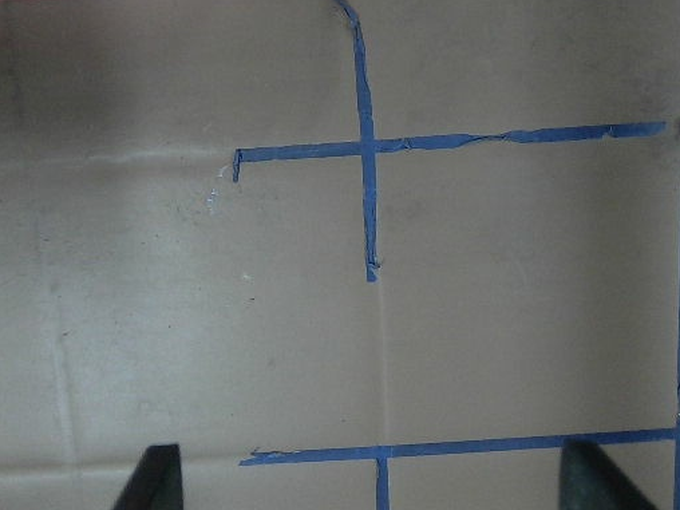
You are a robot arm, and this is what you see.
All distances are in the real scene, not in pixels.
Input: Please compute the straight-line distance between pixel (307,412) and pixel (589,374). Tell me briefly.
Output: I get 0.222 m.
Input: Could you tell me how far apart pixel (244,506) and pixel (589,181) really are? Tell me briefly.
Output: ~0.370 m
Input: Length of the straight line joining pixel (12,178) and pixel (474,383)? Tell me briefly.
Output: Close to 0.385 m.
Input: If I'm looking through this camera, how far away is pixel (589,374)? Tell me briefly.
Output: Roughly 0.495 m.
Input: camera to pixel (12,178) distance pls
Tell me briefly.
Output: 0.456 m.
Input: Where along the depth axis is pixel (474,383), counting from the camera? Tell me briefly.
Output: About 0.494 m.
